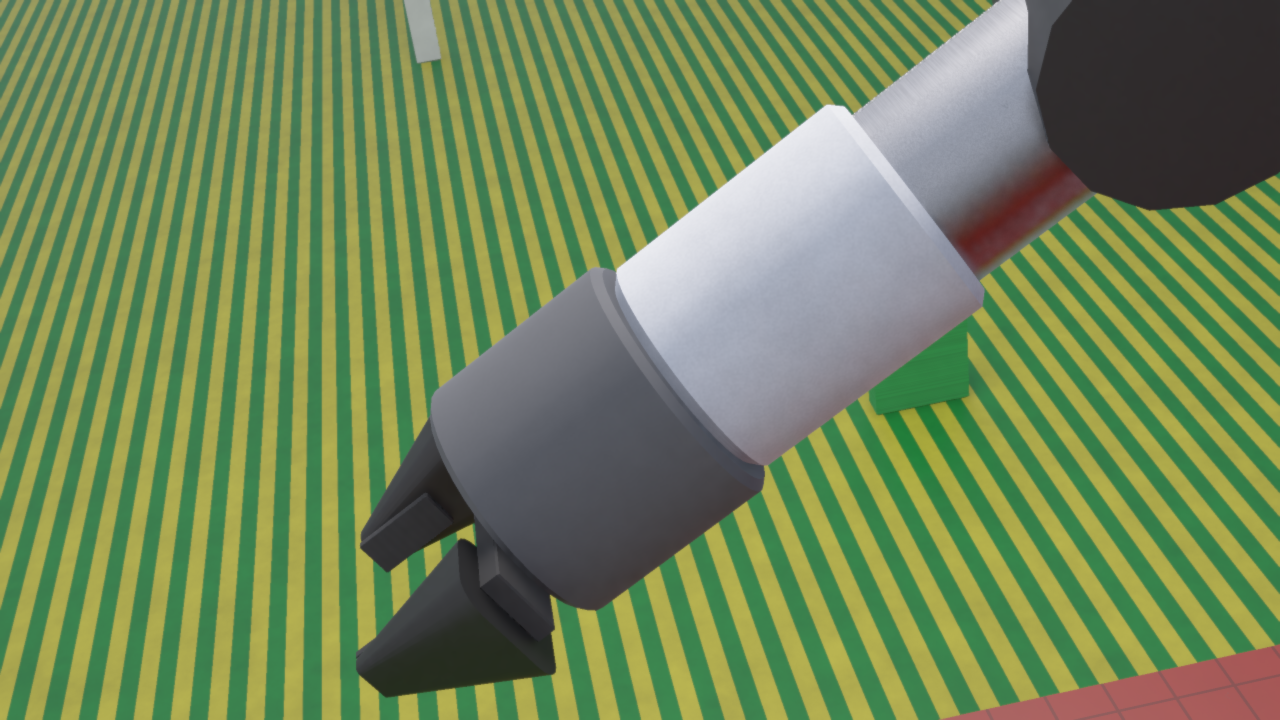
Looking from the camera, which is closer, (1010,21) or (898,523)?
(1010,21)

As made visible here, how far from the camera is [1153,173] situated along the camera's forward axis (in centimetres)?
37.0

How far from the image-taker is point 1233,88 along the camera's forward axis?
0.359m

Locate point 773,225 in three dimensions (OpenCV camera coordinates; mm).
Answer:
(31, -31, 379)

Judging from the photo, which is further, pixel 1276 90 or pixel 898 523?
pixel 898 523

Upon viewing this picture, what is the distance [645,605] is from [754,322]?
148.3cm

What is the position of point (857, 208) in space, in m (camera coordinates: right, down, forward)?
(0.050, -0.035, 0.373)

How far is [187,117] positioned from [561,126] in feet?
2.721

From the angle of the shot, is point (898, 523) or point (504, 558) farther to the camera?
point (898, 523)

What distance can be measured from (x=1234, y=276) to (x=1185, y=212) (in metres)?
0.202

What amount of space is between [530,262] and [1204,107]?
2.237 m

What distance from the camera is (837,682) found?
1690mm

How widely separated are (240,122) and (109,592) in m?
1.482

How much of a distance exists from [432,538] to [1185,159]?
22.2cm

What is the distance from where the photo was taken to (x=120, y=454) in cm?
224.9

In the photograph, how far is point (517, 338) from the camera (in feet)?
1.324

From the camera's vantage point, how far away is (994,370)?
2.145 metres

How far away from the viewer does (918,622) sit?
1751mm

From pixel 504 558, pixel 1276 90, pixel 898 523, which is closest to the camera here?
pixel 1276 90

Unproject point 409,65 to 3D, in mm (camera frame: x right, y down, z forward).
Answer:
(-482, -616, 3398)

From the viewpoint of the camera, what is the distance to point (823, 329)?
0.378 m

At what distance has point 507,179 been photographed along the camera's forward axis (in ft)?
9.361

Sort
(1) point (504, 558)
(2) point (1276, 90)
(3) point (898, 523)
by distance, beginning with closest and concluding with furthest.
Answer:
1. (2) point (1276, 90)
2. (1) point (504, 558)
3. (3) point (898, 523)
